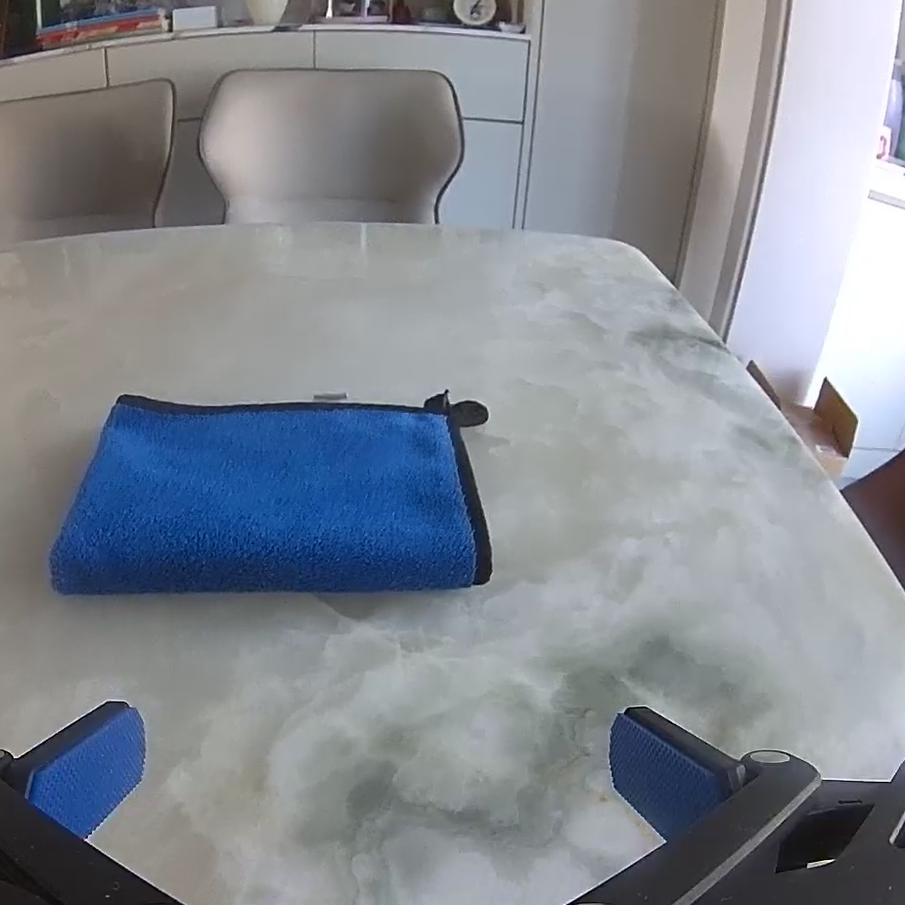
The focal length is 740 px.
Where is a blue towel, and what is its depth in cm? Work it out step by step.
Pixel: (301, 499)
Edges: (76, 495), (476, 495)
Size in pixels = 476 - 76 = 400 px
True size ~ 19.3 cm
Distance = focal length * true size / size in pixels = 740 * 19.3 / 400 = 35.7 cm
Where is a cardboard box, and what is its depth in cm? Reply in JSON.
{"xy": [828, 428], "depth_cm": 137.1}
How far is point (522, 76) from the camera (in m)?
1.220
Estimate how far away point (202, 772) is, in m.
0.254
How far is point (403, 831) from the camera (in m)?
0.240
